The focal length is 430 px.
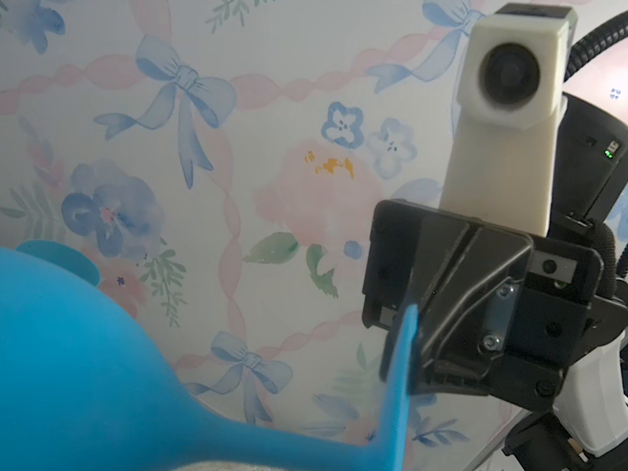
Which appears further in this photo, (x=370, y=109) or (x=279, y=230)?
(x=279, y=230)

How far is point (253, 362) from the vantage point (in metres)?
0.733

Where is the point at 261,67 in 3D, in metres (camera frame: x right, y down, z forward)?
(-0.066, -0.211, 0.632)

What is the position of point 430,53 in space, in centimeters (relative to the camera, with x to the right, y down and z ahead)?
(16.0, -22.6, 58.8)

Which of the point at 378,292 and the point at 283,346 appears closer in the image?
the point at 378,292

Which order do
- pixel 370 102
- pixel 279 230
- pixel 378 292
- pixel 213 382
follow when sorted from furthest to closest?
pixel 213 382 > pixel 279 230 > pixel 370 102 > pixel 378 292

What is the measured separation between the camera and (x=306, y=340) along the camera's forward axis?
0.708 m

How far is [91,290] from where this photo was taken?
4.99 inches

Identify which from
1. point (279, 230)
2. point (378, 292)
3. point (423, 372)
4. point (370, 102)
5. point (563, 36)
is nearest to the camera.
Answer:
point (423, 372)

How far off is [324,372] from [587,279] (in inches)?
23.50

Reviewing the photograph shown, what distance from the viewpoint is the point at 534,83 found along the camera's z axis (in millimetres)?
149

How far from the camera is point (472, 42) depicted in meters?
0.156

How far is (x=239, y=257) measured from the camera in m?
0.696

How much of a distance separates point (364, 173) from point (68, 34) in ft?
1.441

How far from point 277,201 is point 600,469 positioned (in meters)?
0.518

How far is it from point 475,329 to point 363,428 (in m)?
0.638

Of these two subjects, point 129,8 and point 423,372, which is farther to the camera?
point 129,8

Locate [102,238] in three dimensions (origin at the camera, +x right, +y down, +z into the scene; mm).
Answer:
(-324, 10, 725)

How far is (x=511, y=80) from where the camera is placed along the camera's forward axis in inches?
6.04

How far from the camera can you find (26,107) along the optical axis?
0.698 m

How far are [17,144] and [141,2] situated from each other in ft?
0.894

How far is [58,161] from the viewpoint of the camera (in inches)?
27.92

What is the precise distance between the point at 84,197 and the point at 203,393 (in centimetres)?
34.8
